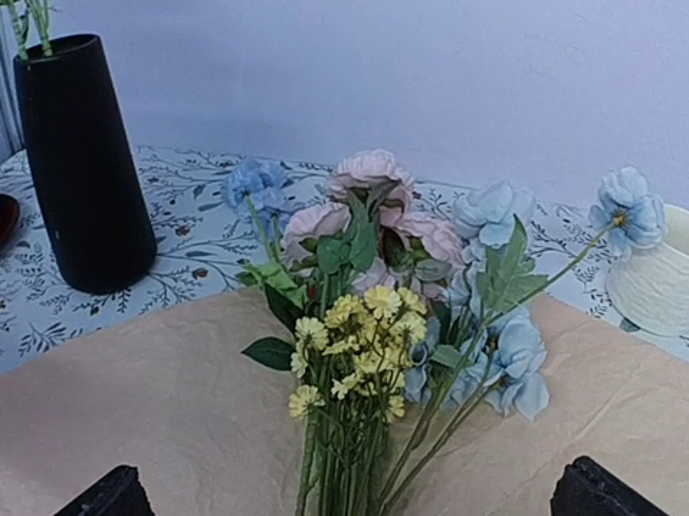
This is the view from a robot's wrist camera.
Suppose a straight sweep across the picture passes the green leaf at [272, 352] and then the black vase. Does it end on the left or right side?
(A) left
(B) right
(A) left
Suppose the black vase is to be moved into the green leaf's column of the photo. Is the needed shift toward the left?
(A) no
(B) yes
(A) no
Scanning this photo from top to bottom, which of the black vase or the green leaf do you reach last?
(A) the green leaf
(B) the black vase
(A) the green leaf
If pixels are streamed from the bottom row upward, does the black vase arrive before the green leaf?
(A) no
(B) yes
(A) no
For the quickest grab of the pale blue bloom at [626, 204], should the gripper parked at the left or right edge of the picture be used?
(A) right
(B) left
(A) right
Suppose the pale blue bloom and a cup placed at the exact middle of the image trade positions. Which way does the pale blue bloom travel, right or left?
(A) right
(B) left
(B) left
